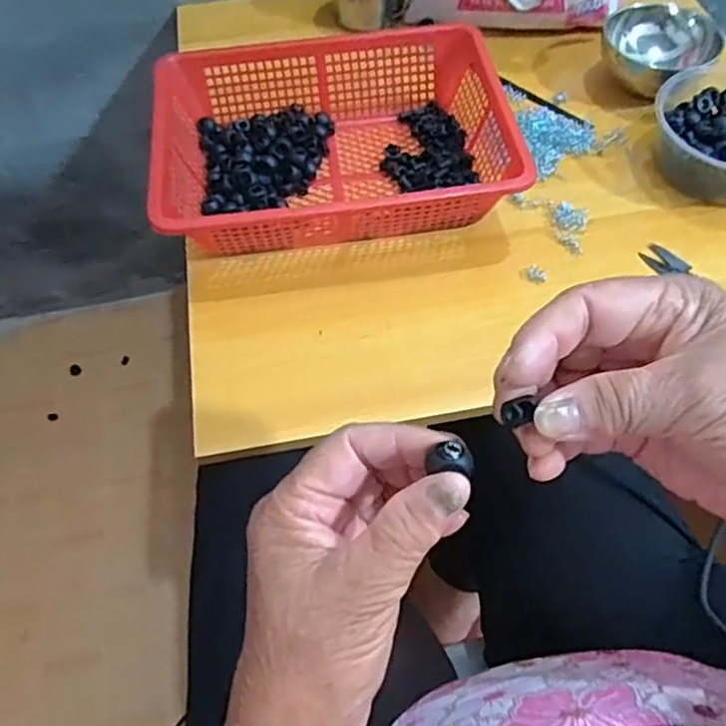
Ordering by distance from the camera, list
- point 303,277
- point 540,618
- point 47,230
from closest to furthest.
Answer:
1. point 540,618
2. point 303,277
3. point 47,230

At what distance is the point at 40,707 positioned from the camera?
81.2cm

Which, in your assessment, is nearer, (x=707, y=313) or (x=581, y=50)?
(x=707, y=313)

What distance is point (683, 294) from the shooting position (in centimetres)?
23.3

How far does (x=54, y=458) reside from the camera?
1021 millimetres

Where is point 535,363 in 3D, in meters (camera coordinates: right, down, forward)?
(0.060, 0.000, 0.223)

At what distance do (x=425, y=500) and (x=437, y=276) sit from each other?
1.091 ft

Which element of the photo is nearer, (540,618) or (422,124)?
(540,618)

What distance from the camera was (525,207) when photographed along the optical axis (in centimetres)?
57.0

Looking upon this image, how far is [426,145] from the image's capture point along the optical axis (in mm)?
609

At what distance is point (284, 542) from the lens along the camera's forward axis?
0.241 metres

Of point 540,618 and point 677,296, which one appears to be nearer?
point 677,296

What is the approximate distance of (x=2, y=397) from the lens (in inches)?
42.07

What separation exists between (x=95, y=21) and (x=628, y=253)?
0.703 metres

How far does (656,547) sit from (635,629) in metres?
0.054

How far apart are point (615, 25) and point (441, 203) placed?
0.287 meters

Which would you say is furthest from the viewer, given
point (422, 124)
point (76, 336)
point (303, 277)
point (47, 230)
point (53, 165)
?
point (76, 336)

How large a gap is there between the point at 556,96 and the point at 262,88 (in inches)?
11.60

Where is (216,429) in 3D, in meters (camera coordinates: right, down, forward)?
(-0.108, 0.049, 0.474)

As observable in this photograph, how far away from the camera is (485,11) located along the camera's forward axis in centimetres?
67.6

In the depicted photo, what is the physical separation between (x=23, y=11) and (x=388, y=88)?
47.6 centimetres

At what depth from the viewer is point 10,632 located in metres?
0.855

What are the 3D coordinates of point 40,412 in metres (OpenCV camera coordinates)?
(-0.533, 0.082, 1.059)
